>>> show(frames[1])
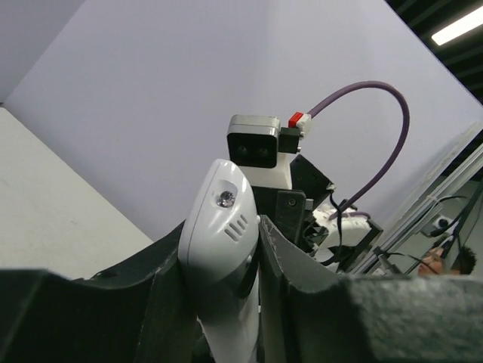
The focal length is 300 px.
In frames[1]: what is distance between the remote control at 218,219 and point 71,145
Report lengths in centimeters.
87.6 cm.
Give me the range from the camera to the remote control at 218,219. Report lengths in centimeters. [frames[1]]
9.6 cm.
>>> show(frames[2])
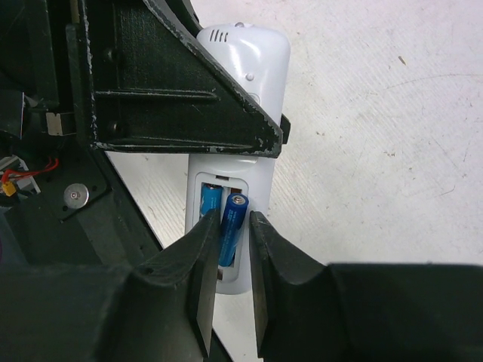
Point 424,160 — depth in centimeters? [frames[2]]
32.3 cm.
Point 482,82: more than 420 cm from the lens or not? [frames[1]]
No.
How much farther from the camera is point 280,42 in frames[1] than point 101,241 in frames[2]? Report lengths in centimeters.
44.9 cm.
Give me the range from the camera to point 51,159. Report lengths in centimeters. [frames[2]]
33.8 cm.
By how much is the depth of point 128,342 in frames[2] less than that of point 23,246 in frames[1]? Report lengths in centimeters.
44.0 cm.
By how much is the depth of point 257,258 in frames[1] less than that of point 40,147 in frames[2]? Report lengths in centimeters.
22.9 cm.
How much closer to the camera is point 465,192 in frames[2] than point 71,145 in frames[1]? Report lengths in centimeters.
51.1 cm.
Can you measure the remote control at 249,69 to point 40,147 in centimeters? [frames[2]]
28.9 cm.
